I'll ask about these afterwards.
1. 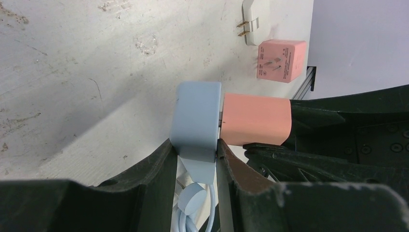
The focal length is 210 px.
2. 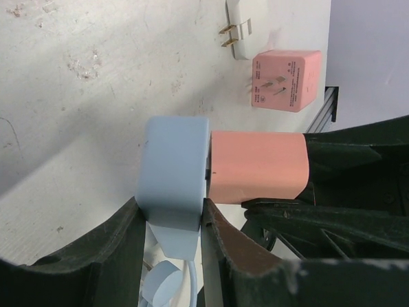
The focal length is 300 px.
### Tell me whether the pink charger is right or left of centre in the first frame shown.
Right.

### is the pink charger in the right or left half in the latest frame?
Right.

